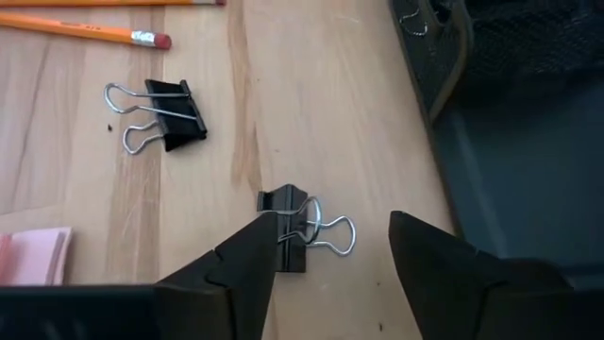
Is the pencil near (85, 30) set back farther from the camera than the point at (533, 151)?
Yes

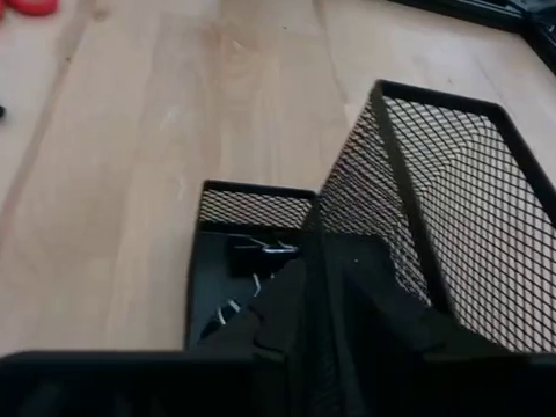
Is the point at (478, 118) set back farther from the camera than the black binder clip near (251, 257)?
No

